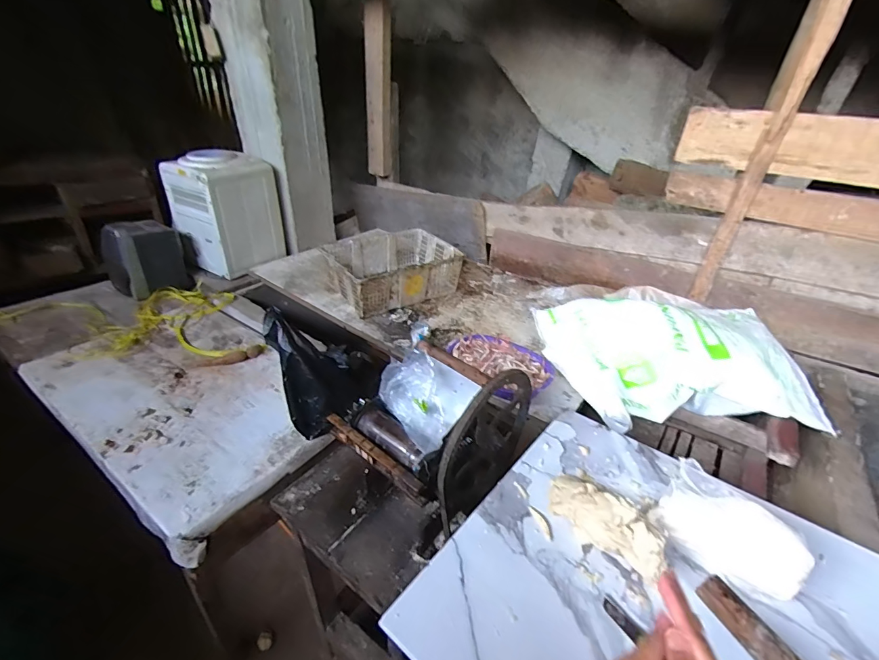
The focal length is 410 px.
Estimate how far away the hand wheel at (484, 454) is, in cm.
73.6
